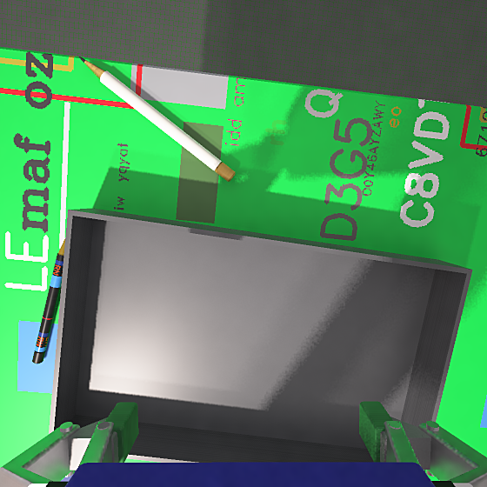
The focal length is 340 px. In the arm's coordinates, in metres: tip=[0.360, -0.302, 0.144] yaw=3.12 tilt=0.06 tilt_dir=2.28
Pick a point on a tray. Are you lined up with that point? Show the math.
Tray: pixel (246, 338)
Where the gripper would land: (241, 327)
Gap right in the image ≈ 0.003 m
Gap up in the image ≈ -0.010 m
Image right, in the arm's axes = (cos(yaw), sin(yaw)) = (cos(3.12), sin(3.12)) = (-1.000, 0.022)
Image up, in the arm's axes = (-sin(yaw), cos(yaw)) = (-0.022, -1.000)
Move = gap right × image right + gap up × image up = 0.003 × (-1.000, 0.022) + (-0.010) × (-0.022, -1.000) = (-0.003, 0.010) m
Goal = tip + move = (0.360, -0.302) + (-0.003, 0.010) = (0.357, -0.292) m
Distance to move = √((-0.003)² + 0.010²) = 0.010 m
Lined up (within 0.02 m)? 0.010 < 0.02, so yes
